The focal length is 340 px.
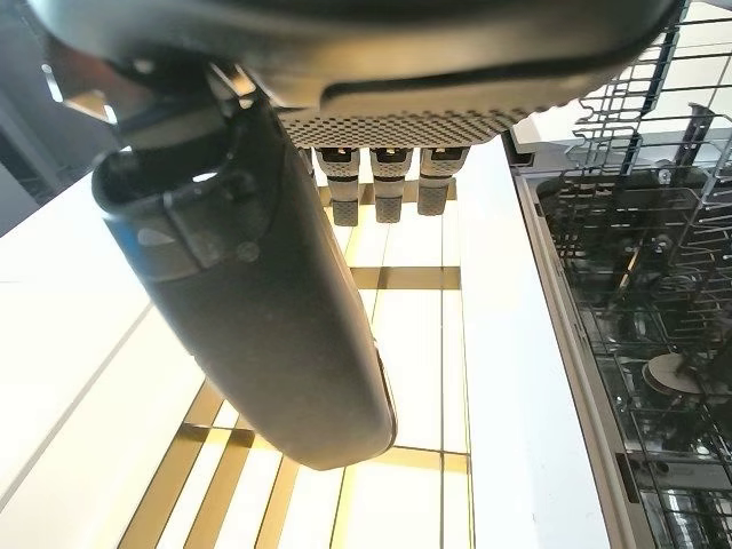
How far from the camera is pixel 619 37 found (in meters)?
0.044

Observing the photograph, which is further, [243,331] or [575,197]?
[575,197]

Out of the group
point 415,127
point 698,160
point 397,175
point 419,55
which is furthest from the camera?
point 698,160

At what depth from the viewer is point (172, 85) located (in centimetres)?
4.4

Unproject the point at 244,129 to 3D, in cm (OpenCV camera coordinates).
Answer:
(-1.7, -2.2, 4.8)

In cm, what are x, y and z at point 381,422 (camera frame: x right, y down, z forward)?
(0.4, 3.6, 9.1)

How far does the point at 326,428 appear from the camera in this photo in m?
0.082

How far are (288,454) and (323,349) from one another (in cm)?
3.7

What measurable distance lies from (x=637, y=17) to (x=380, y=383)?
0.080m

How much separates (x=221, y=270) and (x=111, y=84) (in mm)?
27

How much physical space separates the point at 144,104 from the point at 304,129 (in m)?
0.035

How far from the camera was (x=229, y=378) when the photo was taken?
6.6cm

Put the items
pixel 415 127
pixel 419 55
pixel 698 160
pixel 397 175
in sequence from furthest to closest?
1. pixel 698 160
2. pixel 397 175
3. pixel 415 127
4. pixel 419 55

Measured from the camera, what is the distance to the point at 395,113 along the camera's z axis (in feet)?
0.210

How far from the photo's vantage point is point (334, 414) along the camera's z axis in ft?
0.262

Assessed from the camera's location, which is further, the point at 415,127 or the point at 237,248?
the point at 415,127

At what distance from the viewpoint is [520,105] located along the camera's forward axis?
0.193 feet

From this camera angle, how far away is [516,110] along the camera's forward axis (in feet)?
0.202

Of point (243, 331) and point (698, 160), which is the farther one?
point (698, 160)

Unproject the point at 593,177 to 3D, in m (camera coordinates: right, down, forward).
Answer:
(0.342, -0.163, 0.520)

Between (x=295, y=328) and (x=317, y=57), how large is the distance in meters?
0.042

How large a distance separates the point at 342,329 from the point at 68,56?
56 mm

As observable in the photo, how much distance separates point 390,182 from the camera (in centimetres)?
15.2
